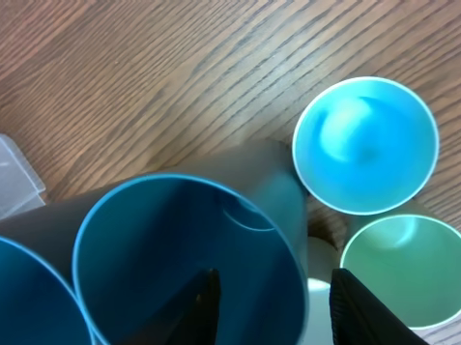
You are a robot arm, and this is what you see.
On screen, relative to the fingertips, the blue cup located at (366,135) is higher.
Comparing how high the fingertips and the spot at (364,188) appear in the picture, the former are lower.
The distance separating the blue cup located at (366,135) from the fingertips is 18.3 cm.
